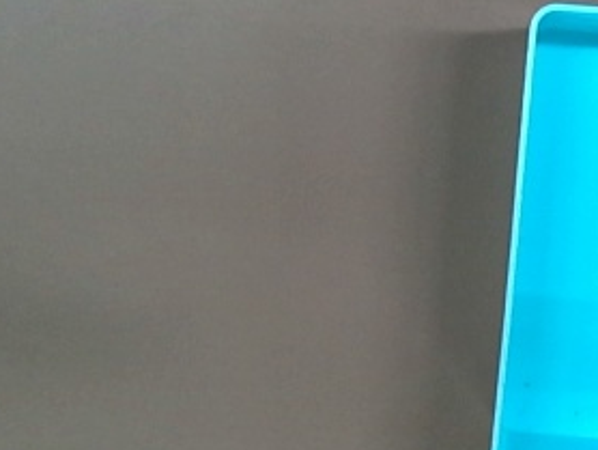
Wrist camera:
please estimate depth for the point at (375, 304)
In inches, please. Use a full sentence.
Answer:
The scene depth at the point at (375, 304) is 22.9 in.
Estimate depth: the point at (323, 420). In inches, please. Use a full sentence.
Answer:
Along the camera's viewing axis, the point at (323, 420) is 23.8 in out.
Estimate the distance between the camera and the point at (504, 67). In inches, please. Use a full sentence.
Answer:
The estimated depth of the point at (504, 67) from the camera is 20.9 in.
How far off is the point at (239, 308) from whoever took this picture in inches? Use a full sentence.
Answer:
The estimated depth of the point at (239, 308) from the camera is 23.6 in.
What distance separates the point at (534, 388) from the camera in inches? Use a full sentence.
Answer:
The depth of the point at (534, 388) is 22.6 in.
